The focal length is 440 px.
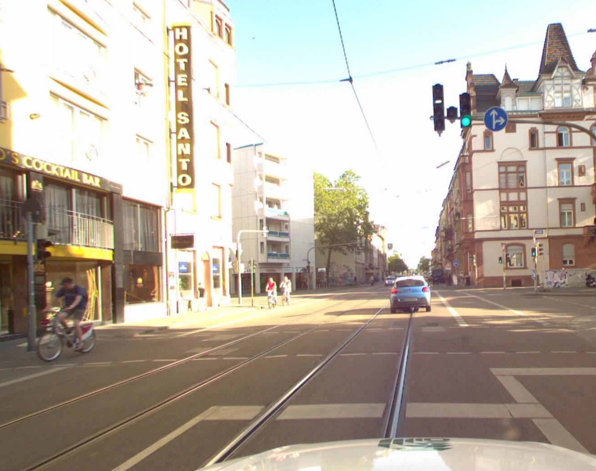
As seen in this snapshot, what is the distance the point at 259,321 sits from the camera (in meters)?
17.5

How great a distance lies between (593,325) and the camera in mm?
10405

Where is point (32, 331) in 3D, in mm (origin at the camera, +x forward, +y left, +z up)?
(15110, 7477, -2868)

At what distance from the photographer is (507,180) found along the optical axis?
40.3 metres

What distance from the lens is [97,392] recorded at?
7.18 meters

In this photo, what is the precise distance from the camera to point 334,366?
24.7ft

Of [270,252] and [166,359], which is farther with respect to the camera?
[270,252]

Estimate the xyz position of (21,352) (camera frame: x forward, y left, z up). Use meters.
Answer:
(12.64, 6.50, -2.91)

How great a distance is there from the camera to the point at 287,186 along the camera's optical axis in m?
60.8

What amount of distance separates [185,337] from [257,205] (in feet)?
146

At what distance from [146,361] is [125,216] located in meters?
11.7

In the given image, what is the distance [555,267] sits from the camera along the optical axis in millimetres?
38015

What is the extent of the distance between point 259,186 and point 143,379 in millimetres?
50286

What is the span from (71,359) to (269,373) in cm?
588

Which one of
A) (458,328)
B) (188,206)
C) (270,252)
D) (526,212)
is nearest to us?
(458,328)

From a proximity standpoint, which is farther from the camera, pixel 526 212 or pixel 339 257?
pixel 339 257

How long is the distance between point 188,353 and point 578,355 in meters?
8.18

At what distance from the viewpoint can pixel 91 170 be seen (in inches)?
699

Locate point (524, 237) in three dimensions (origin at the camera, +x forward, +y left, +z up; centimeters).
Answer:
(3909, -2196, -2)

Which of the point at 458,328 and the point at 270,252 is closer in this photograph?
the point at 458,328

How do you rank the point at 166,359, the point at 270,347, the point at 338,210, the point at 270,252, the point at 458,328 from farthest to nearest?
the point at 338,210 > the point at 270,252 > the point at 458,328 > the point at 270,347 > the point at 166,359

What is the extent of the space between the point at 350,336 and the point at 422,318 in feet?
14.8

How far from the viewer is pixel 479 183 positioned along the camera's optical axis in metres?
40.9
